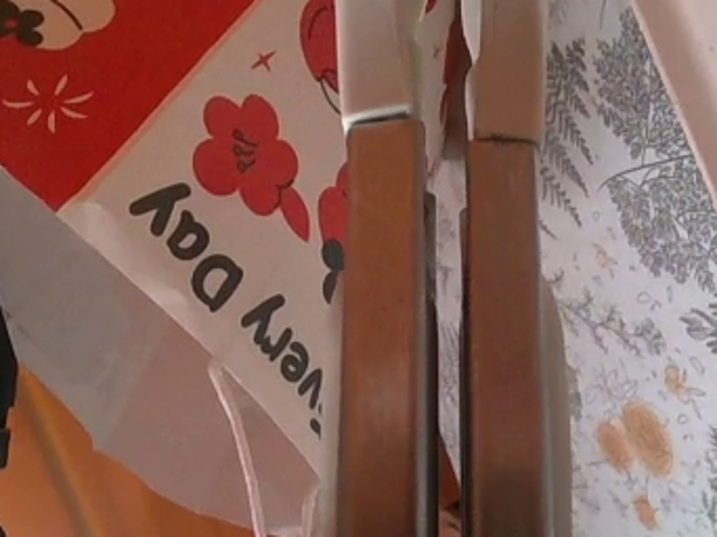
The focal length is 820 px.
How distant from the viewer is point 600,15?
31.5 centimetres

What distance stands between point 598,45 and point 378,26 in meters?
0.256

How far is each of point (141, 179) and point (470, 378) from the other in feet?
0.626

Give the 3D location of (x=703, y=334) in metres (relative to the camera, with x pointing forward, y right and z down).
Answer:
(0.316, 0.138, 0.026)

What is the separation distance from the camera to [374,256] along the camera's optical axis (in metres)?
0.085

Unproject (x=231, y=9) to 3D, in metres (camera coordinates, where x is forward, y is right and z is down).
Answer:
(0.281, -0.041, -0.085)

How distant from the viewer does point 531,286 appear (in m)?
0.082

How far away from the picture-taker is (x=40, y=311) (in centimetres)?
32.7

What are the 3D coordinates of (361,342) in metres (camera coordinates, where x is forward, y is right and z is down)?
(0.082, 0.000, 0.008)

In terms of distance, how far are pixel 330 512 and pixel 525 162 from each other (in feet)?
0.135

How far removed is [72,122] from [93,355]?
0.392 ft

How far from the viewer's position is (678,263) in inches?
12.52

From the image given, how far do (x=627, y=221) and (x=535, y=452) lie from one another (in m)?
0.287

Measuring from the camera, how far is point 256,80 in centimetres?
27.8

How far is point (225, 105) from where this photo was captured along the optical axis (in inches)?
10.67

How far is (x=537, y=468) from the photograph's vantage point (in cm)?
7.6

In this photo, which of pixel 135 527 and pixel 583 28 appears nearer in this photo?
pixel 583 28

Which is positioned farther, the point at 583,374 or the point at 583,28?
the point at 583,374

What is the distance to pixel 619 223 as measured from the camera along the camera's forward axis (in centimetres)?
34.9

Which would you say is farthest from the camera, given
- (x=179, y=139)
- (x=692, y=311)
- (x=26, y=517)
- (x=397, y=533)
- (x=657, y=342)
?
(x=26, y=517)

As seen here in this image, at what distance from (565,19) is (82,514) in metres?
0.611

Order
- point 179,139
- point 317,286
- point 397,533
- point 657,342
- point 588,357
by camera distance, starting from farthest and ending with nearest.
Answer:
point 588,357 > point 657,342 > point 317,286 > point 179,139 > point 397,533

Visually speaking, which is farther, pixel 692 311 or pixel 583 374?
pixel 583 374
